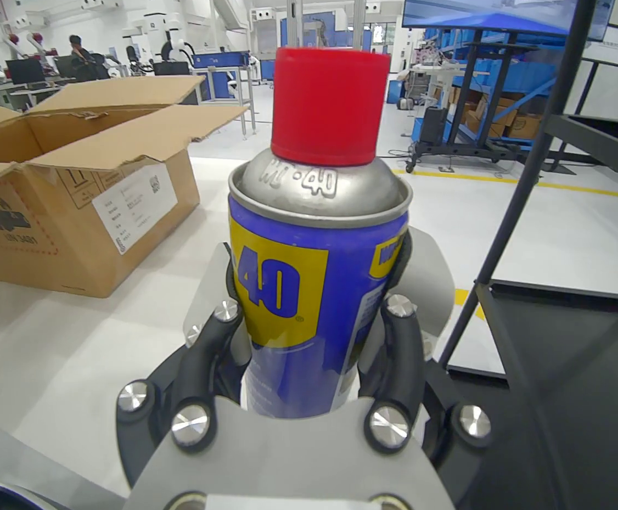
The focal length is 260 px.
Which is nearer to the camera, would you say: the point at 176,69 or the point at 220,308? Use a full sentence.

Of the two, the point at 176,69 and the point at 220,308, the one nearest the camera is the point at 220,308.

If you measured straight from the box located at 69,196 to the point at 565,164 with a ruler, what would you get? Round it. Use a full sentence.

Measured point to point, the box located at 69,196 and the point at 565,164 are 141 inches apart.

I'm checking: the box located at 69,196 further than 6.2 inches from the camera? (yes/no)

yes

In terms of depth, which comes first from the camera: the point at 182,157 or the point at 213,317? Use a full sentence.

Comparing the point at 182,157 and the point at 213,317, the smaller distance from the camera belongs to the point at 213,317.

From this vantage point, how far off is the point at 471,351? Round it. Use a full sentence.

The range from the camera to the point at 471,351 is 34 inches.

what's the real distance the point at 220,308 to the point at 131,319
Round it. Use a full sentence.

The distance from the point at 220,308 to the point at 131,319 is 10 inches.

